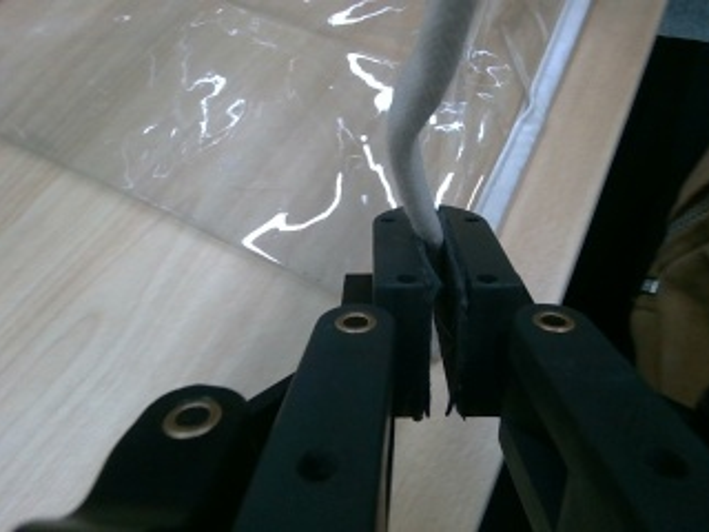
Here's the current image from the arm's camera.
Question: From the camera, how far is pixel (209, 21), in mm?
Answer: Pixel (209, 21) lies at roughly 213 mm from the camera.

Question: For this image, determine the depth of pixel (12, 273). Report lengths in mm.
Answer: Pixel (12, 273) has a depth from the camera of 163 mm.

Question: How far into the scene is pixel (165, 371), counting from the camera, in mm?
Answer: Pixel (165, 371) sits 146 mm from the camera.

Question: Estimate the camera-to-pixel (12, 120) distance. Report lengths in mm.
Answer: From the viewpoint of this photo, pixel (12, 120) is 193 mm away.

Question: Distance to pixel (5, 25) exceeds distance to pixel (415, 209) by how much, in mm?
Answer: Pixel (5, 25) is more remote from the camera than pixel (415, 209) by 121 mm.

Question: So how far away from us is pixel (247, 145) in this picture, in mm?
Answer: Pixel (247, 145) has a depth from the camera of 182 mm.

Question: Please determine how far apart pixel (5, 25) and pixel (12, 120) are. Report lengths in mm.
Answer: The distance separating pixel (5, 25) and pixel (12, 120) is roughly 57 mm.

